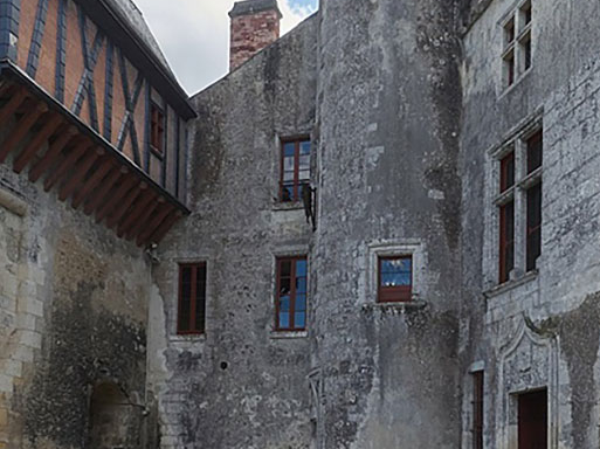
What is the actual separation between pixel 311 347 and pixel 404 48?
467cm

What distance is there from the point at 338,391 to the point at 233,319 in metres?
3.71

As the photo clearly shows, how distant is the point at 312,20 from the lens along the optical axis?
1681cm

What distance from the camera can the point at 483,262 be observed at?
482 inches

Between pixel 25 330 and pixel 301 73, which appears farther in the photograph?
pixel 301 73

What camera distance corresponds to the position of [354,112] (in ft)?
44.7

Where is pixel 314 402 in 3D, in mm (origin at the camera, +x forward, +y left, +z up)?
(14415, -199, -2422)

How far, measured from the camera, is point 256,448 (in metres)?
15.8

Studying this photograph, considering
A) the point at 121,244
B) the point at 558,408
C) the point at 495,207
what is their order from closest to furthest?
1. the point at 558,408
2. the point at 495,207
3. the point at 121,244

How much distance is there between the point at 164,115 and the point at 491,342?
716 centimetres

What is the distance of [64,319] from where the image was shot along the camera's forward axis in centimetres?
1402

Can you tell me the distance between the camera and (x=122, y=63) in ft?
49.8

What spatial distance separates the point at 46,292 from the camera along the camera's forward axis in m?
13.6

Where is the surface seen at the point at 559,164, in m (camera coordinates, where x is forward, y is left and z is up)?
(10.22, -2.56, 0.59)

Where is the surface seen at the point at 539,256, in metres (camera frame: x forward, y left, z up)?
(10.67, -2.46, -0.33)

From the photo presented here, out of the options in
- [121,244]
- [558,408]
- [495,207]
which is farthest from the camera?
[121,244]

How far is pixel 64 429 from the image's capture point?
13.8 meters

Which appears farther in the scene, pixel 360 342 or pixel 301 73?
pixel 301 73

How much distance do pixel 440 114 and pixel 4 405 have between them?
633 cm

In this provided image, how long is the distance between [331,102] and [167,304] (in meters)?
4.70

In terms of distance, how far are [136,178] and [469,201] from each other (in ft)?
16.3

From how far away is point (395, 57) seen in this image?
44.3ft

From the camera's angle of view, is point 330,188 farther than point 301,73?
No
